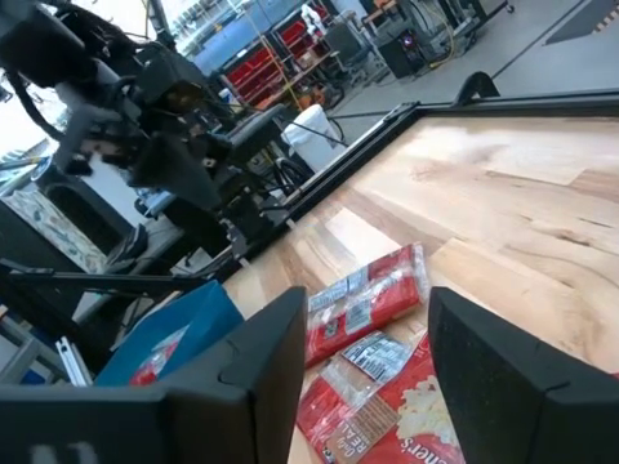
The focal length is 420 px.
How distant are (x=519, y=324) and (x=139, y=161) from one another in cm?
34.3

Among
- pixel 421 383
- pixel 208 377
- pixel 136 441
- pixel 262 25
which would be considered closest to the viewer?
pixel 136 441

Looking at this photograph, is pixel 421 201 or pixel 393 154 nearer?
pixel 421 201

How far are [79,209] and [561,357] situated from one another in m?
2.371

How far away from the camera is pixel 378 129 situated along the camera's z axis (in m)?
0.869

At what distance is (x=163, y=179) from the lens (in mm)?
385

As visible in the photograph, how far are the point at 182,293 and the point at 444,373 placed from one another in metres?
0.825

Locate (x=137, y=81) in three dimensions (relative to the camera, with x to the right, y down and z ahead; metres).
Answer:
(-0.159, -0.139, 0.394)

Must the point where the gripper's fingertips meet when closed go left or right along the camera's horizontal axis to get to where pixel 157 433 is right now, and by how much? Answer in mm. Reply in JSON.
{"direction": "left", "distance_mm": 29}

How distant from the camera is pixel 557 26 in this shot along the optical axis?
3738mm

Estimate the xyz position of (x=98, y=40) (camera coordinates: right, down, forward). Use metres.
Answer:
(-0.210, -0.191, 0.426)

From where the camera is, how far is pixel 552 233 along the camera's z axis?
35.1 centimetres

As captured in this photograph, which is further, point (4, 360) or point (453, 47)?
point (453, 47)

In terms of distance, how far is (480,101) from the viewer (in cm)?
66.2

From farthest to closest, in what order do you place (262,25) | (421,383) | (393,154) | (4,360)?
1. (262,25)
2. (4,360)
3. (393,154)
4. (421,383)

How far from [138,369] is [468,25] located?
541.2 cm

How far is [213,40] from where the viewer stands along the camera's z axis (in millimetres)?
4459

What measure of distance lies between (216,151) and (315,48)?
474.5 centimetres

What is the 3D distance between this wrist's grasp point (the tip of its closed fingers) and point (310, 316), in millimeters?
354

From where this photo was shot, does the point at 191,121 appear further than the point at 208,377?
Yes

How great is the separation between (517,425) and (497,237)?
36.8cm

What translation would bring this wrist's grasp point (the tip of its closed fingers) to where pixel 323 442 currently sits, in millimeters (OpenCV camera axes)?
(-6, 130, 185)

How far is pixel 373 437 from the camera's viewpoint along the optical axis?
26.7cm

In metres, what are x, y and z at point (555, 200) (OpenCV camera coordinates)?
(0.233, -0.030, 0.382)

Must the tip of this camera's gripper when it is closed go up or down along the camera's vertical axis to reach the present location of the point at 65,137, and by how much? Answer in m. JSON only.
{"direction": "up", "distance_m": 0.094}

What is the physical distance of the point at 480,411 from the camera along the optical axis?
7.3 cm

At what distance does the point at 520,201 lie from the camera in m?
0.416
